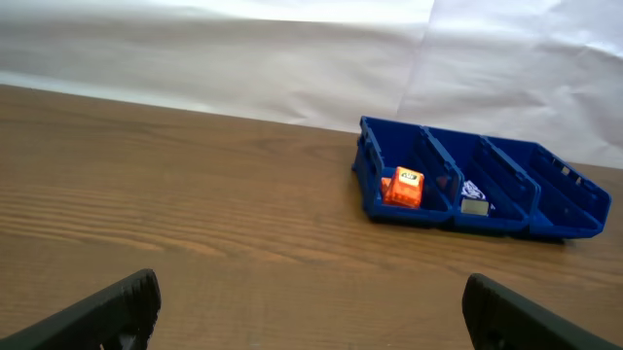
Distance from camera: which is greater, pixel (325, 295) or the blue tray at (370, 180)? Tell me briefly.
The blue tray at (370, 180), it's more distant.
Given 5.3 in, is pixel (431, 284) nearer the camera than that? Return a boolean.
False
In terms of distance to the camera, which is greater: pixel (222, 331) or pixel (306, 253)? Tell me briefly.
Pixel (306, 253) is the more distant one.
Tell me the distance between the camera and the orange candy at (404, 187). Tell me briefly.
The orange candy at (404, 187) sits about 15 in away.
Estimate, in the real 3D scene, the distance from the orange candy at (404, 187) to pixel (222, 331). Tell me briefly.
approx 10 in
Given 7.8 in, is pixel (299, 266) nearer the camera than that? Return a boolean.
False
Give the depth of pixel (605, 252) relative to the camera. Tell me briefly.
17 in from the camera.
Range to pixel (468, 59)? Tell me briefly.
That's 22 in.
